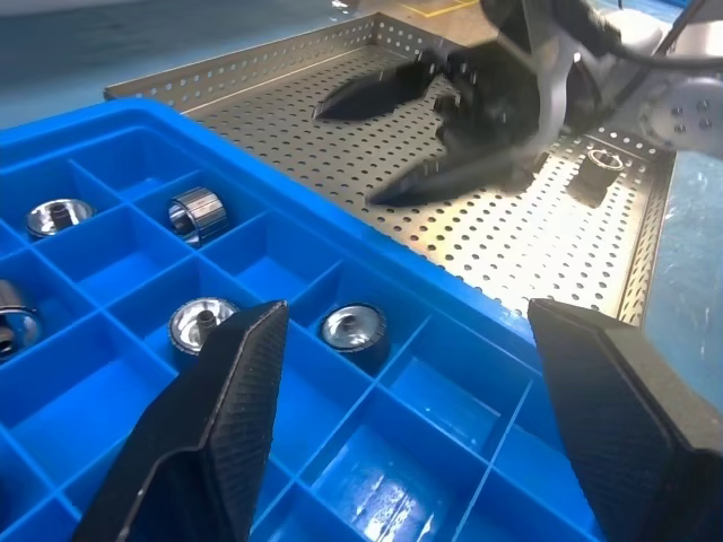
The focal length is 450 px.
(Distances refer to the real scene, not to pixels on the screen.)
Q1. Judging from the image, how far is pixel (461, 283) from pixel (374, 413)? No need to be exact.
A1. 7 centimetres.

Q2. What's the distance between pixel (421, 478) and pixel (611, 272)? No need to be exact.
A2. 24 centimetres.

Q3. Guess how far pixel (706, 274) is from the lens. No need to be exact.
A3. 35 centimetres.

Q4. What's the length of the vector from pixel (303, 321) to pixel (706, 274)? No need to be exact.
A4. 32 centimetres.

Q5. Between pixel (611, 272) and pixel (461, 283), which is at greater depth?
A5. Pixel (611, 272).

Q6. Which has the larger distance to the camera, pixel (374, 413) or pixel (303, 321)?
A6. Pixel (303, 321).

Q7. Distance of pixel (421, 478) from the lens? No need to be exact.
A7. 19 centimetres.

